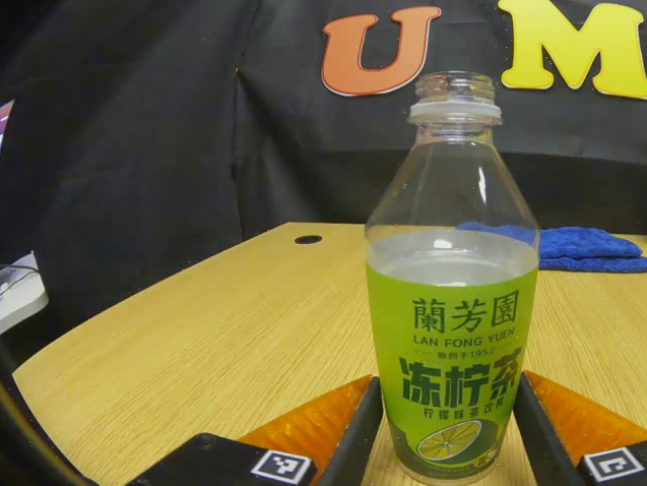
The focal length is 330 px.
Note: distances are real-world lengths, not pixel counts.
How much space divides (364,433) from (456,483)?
0.062 meters

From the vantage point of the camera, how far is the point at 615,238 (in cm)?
34.9

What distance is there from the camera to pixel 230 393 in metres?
0.212

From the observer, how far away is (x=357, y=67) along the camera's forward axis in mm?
653

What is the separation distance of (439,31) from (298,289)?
2.151ft

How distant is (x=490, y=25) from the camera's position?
480mm

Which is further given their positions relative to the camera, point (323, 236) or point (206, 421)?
point (323, 236)

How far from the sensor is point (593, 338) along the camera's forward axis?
0.192 meters

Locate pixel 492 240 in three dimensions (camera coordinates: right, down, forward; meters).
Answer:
(0.045, -0.001, 0.079)

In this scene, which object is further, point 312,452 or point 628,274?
point 628,274

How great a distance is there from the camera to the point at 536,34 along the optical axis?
0.423m

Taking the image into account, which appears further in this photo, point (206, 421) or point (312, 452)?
point (206, 421)

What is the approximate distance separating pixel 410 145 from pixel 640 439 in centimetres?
65.3

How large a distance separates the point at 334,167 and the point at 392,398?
0.661 meters

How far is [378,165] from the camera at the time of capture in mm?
665

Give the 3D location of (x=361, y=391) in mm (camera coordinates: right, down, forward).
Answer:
(12, 73, 128)

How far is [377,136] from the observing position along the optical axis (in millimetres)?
653
